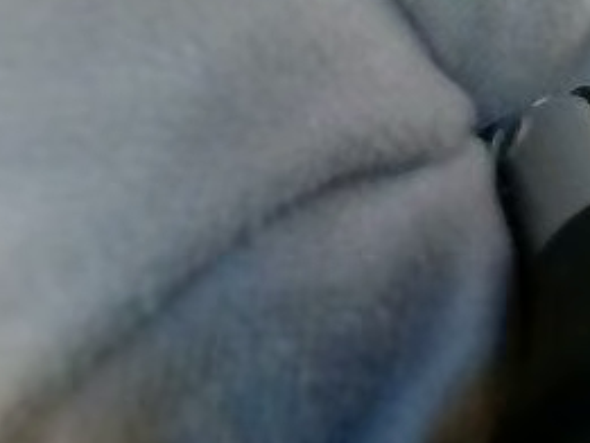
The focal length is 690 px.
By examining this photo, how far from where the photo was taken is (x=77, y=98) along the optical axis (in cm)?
6.2

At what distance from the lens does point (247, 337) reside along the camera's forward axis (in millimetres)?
64

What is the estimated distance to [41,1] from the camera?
0.062 metres

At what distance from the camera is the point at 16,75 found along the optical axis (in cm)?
6.1

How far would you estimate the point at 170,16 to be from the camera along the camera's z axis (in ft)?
0.210

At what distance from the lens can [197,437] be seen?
0.064m

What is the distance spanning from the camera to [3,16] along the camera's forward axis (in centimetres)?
6.1

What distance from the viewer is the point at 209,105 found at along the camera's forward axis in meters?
0.064
